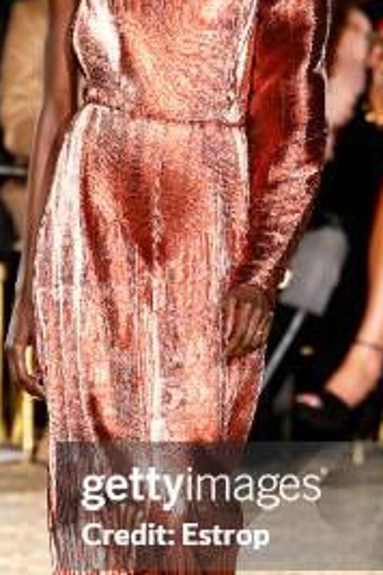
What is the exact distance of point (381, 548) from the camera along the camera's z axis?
1177 centimetres

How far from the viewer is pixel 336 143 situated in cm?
1370

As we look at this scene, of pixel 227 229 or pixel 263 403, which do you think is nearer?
pixel 227 229

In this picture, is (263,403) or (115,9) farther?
(263,403)

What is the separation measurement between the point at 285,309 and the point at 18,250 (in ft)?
4.30

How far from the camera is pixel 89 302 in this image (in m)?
6.65

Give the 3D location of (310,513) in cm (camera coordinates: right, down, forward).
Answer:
(29, 55, 1284)

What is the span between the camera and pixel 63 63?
691 centimetres

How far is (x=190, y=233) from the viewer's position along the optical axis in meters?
6.67

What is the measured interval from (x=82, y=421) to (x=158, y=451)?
0.10m

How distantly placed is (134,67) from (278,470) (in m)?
6.52

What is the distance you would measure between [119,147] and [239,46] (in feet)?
0.66

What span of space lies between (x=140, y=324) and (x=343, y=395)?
21.4 feet

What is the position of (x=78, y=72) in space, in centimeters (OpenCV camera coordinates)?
(-15, -28, 692)

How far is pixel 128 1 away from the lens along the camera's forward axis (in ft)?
21.8

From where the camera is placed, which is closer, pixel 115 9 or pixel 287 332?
pixel 115 9

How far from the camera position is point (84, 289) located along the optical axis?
262 inches

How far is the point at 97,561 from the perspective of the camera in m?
6.58

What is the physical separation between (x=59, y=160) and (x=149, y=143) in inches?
5.9

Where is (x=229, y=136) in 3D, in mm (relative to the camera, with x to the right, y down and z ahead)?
(48, -192, 6740)

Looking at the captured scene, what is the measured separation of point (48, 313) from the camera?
263 inches
